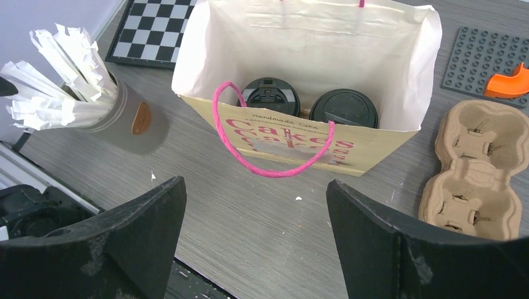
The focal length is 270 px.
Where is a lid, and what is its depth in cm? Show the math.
Pixel: (344, 106)
Opposite edges: (315, 103), (375, 110)
Size in the image = √((375 - 315)² + (110 - 103)²) = 60 px
Physical size ≈ 7.8 cm
Depth = focal length × physical size / size in the image = 270 × 7.8 / 60 = 35.1 cm
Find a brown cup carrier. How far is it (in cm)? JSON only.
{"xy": [471, 205], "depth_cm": 38.8}
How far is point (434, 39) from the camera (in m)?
0.228
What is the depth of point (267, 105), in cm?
37.9
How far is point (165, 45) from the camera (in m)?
0.573
